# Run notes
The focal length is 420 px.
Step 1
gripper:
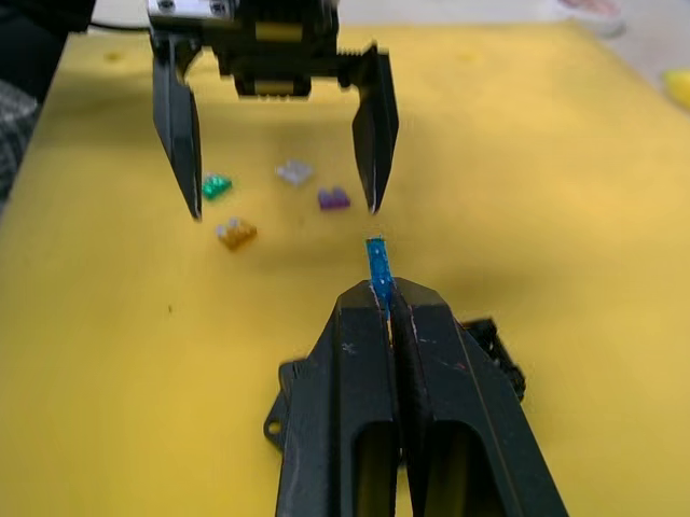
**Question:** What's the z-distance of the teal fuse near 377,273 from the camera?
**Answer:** Its depth is about 9.8 cm.

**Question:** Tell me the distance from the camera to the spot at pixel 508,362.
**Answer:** It's about 16.5 cm away.

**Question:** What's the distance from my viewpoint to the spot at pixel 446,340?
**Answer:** It's 7.0 cm away.

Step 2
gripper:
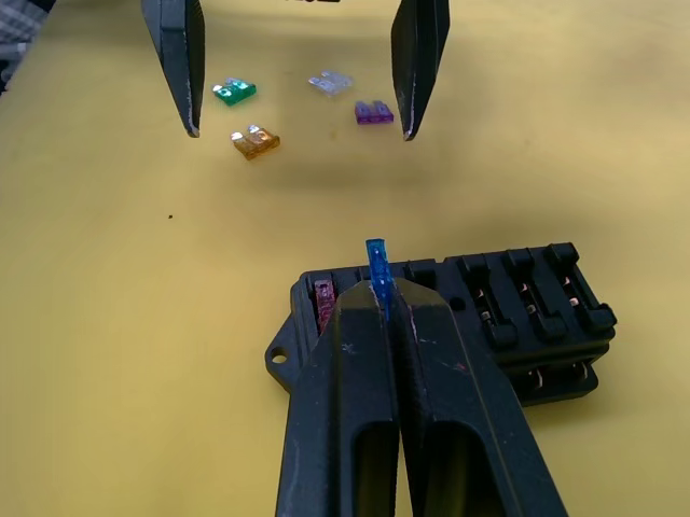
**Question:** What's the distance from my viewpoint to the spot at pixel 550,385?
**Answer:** Roughly 13.3 cm.

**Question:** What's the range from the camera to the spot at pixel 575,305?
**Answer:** Around 13.1 cm.

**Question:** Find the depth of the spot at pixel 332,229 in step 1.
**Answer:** 24.5 cm or so.

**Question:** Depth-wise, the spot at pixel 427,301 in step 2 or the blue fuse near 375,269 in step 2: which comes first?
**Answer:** The spot at pixel 427,301 in step 2, it seems.

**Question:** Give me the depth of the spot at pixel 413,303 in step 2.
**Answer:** The spot at pixel 413,303 in step 2 sits about 7.8 cm away.

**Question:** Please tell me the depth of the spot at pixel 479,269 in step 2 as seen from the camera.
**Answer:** I'd say 13.9 cm.

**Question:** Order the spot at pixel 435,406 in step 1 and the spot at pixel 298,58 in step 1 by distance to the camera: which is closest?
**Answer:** It's the spot at pixel 435,406 in step 1.

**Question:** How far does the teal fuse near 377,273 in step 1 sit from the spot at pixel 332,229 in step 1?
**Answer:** approx 14.9 cm

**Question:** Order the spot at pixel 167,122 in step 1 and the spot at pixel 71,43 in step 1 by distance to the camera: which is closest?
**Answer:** Closer: the spot at pixel 167,122 in step 1

